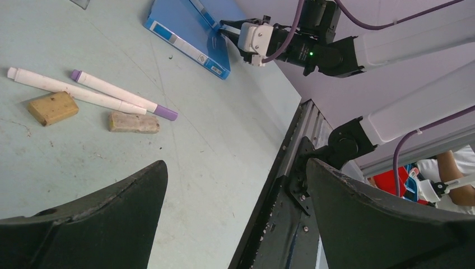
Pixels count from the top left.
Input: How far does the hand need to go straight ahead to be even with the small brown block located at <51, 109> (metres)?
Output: Looks like 0.072 metres.
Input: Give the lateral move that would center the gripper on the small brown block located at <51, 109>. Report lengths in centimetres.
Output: It comes to 16.4 centimetres to the left.
